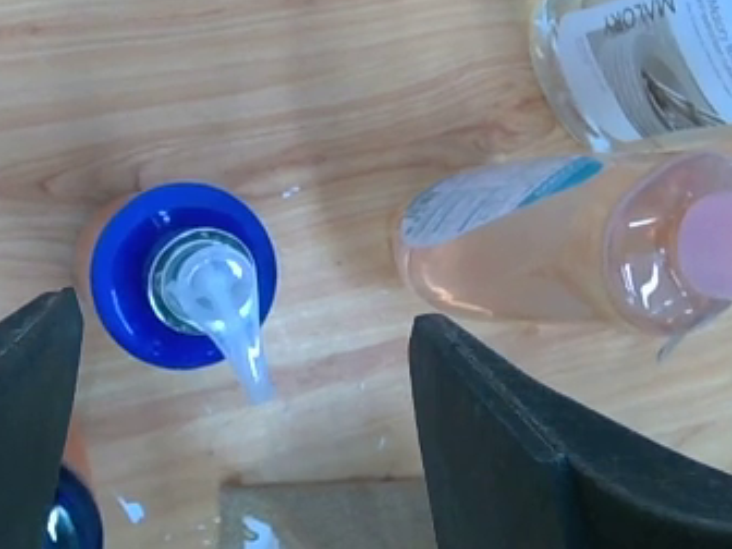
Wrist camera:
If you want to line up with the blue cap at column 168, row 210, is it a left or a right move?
Left.
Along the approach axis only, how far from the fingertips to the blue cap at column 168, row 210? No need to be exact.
8 cm.
